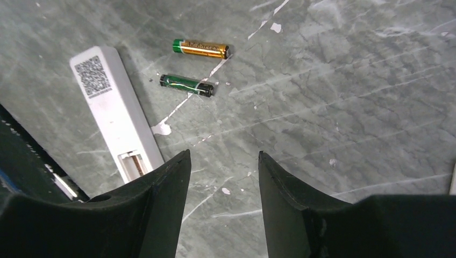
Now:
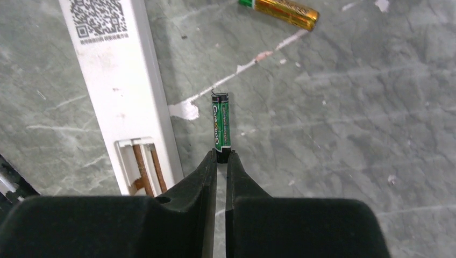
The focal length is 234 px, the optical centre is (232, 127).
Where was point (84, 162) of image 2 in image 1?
[110, 173]
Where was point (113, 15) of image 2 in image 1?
[101, 79]
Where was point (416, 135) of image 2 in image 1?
[341, 121]
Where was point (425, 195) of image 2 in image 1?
[370, 173]
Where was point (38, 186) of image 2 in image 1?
[88, 192]
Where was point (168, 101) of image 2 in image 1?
[150, 124]
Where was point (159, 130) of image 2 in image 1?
[141, 144]
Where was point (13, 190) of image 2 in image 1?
[75, 196]
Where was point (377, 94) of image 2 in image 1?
[295, 93]
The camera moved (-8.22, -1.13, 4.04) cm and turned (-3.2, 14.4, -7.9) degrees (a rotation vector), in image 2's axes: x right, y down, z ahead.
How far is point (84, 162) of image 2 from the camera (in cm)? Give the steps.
Same point in image 1: (110, 173)
Lens distortion: small
With the camera's turn undone = (110, 173) rotated by (3.2, -14.4, 7.9) degrees = (18, 142)
Disparity in x = 18 - 84 = -66 px
Pixels from centre = 18 - 232 = -214 px
Depth = (focal length × move right - pixels from centre × move ahead) / disparity = (234 × (-8.22) - (-214) × 4.04) / (-66) = (-1923.48 - (-864.56)) / (-66) = -1058.92 / (-66) = 16.0 cm
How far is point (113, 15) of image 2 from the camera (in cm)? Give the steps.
Same point in image 1: (101, 79)
Lens distortion: small
With the camera's turn undone = (101, 79) rotated by (3.2, -14.4, 7.9) degrees = (17, 28)
Disparity in x = 17 - 113 = -96 px
Pixels from centre = 17 - 232 = -215 px
Depth = (focal length × move right - pixels from centre × move ahead) / disparity = (234 × (-8.22) - (-215) × 4.04) / (-96) = (-1923.48 - (-868.6)) / (-96) = -1054.88 / (-96) = 11.0 cm
